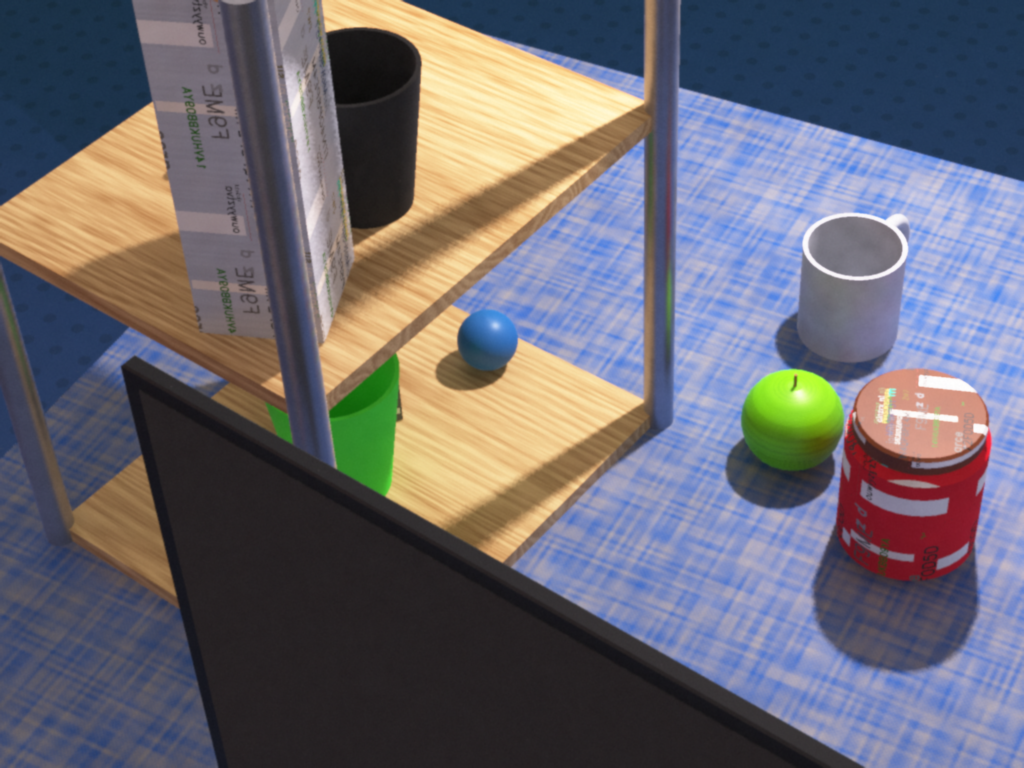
> Estimate the distance that separates the ball @ x=487, y=340 and the jar @ x=913, y=474.
around 0.32 metres
> How big is the depth gap between the ball @ x=487, y=340 and the cup @ x=378, y=123?
around 0.31 metres
> Estimate the distance that separates the cup @ x=378, y=123 and the mug @ x=847, y=302.
around 0.44 metres
> How far off is the spot at pixel x=1000, y=388 from the spot at pixel x=228, y=17?
around 0.73 metres
